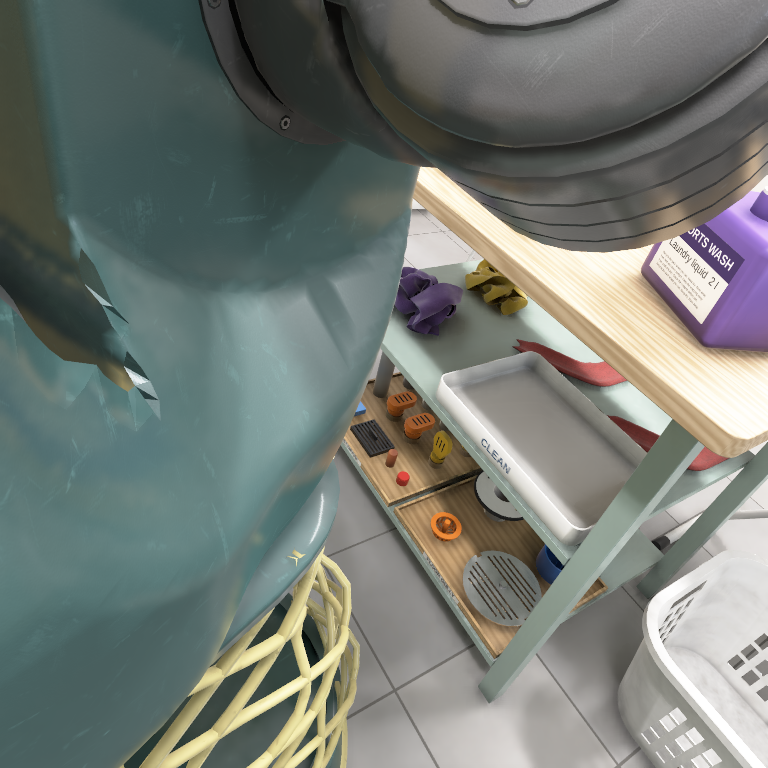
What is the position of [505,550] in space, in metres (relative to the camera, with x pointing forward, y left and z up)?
(1.249, -0.255, -0.350)

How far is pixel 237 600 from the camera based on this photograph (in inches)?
11.09

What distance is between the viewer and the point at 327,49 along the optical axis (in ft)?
0.582

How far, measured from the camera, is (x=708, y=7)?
0.386ft

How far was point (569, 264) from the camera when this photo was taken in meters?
0.735

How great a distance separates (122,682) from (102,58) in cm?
19.9

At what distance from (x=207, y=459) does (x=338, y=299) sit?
0.128m

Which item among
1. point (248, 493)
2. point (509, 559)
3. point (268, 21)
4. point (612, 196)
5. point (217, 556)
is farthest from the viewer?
point (509, 559)

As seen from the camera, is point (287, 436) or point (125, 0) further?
point (287, 436)

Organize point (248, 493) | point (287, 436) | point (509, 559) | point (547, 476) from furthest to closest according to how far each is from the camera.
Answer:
point (509, 559)
point (547, 476)
point (287, 436)
point (248, 493)

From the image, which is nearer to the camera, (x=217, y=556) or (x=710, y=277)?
(x=217, y=556)

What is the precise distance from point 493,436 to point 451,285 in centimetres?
37.1

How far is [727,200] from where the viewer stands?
0.197 metres

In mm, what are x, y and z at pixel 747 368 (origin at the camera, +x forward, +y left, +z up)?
(633, -387, 17)

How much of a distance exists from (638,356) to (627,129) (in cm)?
51.6

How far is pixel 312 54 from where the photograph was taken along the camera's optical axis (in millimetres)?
183

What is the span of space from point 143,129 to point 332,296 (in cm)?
14.1

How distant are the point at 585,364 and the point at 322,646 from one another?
29.11 inches

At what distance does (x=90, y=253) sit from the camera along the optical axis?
0.198 meters

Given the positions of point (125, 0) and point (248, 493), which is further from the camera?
point (248, 493)

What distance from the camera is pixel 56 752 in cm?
19.4

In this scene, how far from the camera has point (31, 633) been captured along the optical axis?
0.503ft

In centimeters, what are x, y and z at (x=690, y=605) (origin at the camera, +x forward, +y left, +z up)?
(117.0, -60.3, -43.6)
